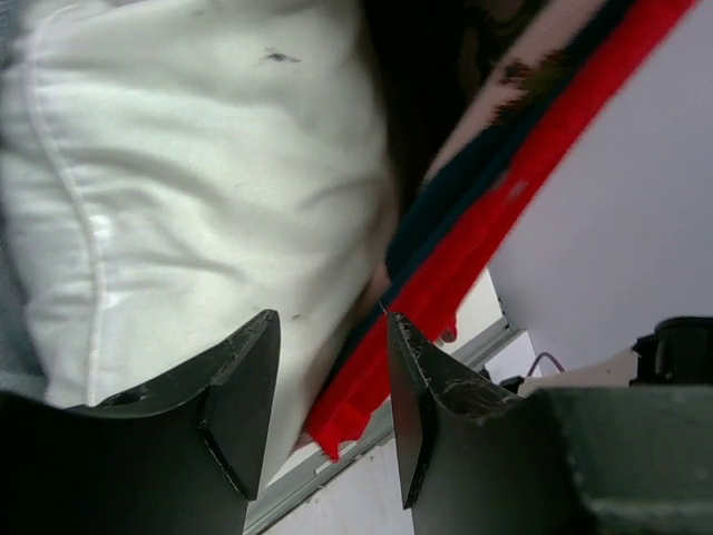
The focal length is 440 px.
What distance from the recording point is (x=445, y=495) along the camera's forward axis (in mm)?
70

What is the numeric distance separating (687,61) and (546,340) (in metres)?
0.536

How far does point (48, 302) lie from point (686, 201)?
0.838 metres

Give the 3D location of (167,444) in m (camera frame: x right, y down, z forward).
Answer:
(-0.027, 0.026, 0.064)

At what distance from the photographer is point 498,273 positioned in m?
0.942

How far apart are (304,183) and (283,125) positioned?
26 millimetres

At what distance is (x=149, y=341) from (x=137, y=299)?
0.64 inches

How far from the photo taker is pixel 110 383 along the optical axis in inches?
5.99

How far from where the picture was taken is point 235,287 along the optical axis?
0.172 metres

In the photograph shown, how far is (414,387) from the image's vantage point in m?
0.094

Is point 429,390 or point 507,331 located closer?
point 429,390

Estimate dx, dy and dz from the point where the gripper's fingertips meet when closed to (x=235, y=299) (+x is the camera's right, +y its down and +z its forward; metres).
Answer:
(-0.039, -0.006, 0.022)

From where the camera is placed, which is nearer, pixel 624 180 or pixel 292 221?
pixel 292 221

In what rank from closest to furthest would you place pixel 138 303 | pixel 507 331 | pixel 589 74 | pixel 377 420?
pixel 589 74 → pixel 138 303 → pixel 377 420 → pixel 507 331

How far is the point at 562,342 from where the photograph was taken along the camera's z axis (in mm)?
890

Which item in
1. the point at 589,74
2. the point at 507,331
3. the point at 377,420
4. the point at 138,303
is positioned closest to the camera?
the point at 589,74

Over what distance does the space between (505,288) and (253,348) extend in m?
0.900

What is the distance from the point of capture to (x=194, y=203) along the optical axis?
16.5cm

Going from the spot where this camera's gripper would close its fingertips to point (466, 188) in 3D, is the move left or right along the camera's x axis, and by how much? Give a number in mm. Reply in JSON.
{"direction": "right", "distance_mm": 49}

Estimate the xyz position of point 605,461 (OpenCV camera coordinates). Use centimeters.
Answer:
(1.9, 1.4, 3.2)

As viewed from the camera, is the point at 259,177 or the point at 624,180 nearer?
the point at 259,177

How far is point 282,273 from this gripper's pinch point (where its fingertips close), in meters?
0.045

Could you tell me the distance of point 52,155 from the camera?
154 mm

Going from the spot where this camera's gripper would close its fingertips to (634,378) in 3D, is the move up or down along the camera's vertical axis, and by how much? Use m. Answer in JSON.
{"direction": "down", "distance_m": 0.097}

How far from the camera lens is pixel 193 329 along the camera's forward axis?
0.533ft

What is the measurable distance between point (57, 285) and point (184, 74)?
3.62 inches

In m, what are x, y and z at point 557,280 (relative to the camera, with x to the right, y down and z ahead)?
(0.414, 0.017, 0.860)
